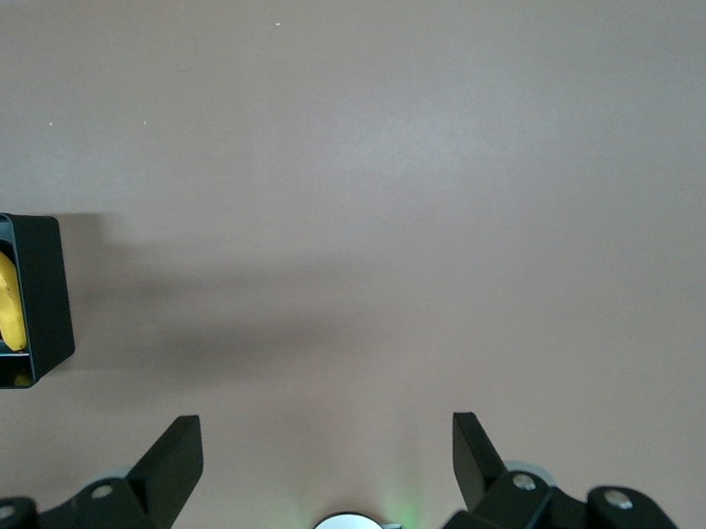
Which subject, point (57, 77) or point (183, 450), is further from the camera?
point (57, 77)

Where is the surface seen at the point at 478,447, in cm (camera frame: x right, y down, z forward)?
(3.5, 5.2, 12.2)

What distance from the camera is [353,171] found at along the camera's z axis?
638mm

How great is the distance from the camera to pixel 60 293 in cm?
64.1

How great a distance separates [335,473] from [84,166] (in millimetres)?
632

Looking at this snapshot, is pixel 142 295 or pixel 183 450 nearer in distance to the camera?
pixel 183 450

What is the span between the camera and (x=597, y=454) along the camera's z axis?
71.2 cm

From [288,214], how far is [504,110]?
35.5cm

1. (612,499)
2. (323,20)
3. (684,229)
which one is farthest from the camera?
(684,229)

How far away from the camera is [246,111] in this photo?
0.62 meters

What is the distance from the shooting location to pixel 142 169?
639mm

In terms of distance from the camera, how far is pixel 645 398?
2.282 feet

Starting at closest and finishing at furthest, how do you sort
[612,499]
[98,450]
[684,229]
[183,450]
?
1. [612,499]
2. [183,450]
3. [684,229]
4. [98,450]

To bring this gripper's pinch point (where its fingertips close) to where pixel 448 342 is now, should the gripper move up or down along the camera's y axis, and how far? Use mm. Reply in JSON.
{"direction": "down", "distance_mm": 62}

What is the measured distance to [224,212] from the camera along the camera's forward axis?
649 mm

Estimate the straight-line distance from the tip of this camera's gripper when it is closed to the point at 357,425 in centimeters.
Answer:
58.0

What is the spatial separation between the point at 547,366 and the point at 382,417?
0.28 meters

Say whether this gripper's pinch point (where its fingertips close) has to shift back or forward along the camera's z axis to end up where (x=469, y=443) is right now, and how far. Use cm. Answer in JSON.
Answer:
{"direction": "back", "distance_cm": 3.8}

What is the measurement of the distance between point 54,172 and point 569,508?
767 millimetres

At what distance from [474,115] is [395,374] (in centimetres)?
41.7

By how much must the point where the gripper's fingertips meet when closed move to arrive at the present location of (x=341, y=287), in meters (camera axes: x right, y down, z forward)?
(-0.012, -0.027, 0.504)

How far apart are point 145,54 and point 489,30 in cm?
49.7

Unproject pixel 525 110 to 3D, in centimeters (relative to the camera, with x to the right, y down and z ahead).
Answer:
(24.9, -22.8, 62.3)

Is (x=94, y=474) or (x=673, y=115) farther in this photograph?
(x=94, y=474)

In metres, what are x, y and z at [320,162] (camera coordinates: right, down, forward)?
(-0.053, -0.155, 0.637)

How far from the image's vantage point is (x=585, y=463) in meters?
0.71

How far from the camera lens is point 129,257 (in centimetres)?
66.1
